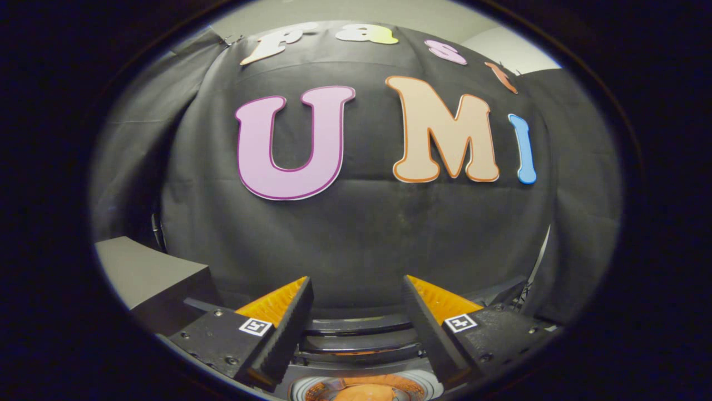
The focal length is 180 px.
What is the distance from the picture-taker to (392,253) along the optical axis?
0.344 m

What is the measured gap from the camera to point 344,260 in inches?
13.18

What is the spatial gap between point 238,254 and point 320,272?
0.181m

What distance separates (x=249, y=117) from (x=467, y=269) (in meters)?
0.640

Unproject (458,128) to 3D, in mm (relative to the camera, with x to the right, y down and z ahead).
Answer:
(211, -196, 320)

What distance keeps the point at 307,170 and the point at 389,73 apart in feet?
1.017

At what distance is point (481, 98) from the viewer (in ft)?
1.074

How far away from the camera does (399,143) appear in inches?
12.34

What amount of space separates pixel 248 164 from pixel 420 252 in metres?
0.395

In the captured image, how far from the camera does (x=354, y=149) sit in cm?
30.5

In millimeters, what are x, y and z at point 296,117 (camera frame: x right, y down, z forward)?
(-122, -197, 292)

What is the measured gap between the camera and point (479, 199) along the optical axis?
1.144ft

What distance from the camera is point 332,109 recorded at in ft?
0.944

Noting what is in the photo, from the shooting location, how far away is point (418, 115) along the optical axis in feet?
1.008

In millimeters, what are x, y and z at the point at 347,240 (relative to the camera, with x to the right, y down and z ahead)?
(-23, 70, 330)

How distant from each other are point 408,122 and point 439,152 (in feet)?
0.302

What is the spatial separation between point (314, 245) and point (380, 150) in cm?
23.3

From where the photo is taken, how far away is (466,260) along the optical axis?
0.372 meters
